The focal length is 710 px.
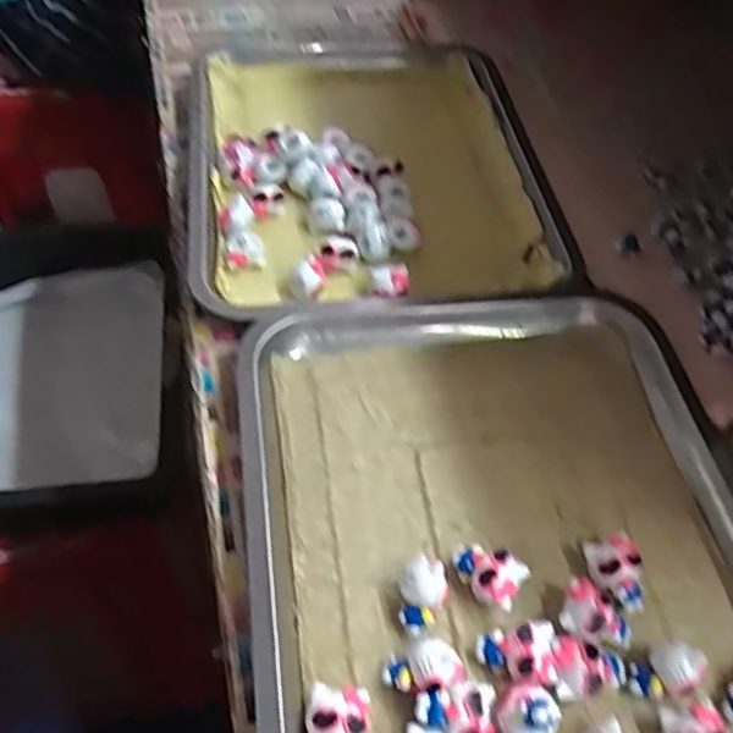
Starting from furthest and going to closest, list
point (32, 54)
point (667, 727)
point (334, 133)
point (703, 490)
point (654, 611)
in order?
1. point (32, 54)
2. point (334, 133)
3. point (703, 490)
4. point (654, 611)
5. point (667, 727)

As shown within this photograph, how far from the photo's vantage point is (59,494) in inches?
21.26

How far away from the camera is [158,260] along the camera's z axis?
74.8 centimetres

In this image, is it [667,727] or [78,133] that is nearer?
[667,727]

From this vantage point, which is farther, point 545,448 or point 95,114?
point 95,114

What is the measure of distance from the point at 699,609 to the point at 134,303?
1.917 feet

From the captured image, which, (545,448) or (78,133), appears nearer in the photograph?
(545,448)

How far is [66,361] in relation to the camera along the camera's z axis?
71.7 centimetres

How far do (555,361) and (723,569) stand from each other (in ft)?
0.479

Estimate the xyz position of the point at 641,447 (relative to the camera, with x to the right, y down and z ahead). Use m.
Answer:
(0.159, 0.047, 0.407)

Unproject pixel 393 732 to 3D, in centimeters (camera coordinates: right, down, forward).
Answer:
(1.2, 16.2, 31.3)

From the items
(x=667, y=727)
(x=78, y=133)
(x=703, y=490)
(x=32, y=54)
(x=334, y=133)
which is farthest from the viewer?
(x=78, y=133)

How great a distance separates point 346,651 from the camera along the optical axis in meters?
0.328

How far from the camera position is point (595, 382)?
426mm

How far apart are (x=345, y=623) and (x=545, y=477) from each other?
13.9 cm

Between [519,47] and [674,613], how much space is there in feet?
1.692

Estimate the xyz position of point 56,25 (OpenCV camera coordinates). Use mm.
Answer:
(-439, -484, 1001)

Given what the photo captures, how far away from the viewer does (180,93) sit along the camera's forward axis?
611mm

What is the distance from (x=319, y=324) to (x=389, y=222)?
107mm

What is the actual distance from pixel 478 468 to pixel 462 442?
1.8cm

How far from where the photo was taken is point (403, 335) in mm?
439

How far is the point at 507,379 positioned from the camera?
42.8 cm

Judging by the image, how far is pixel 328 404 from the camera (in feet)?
1.343
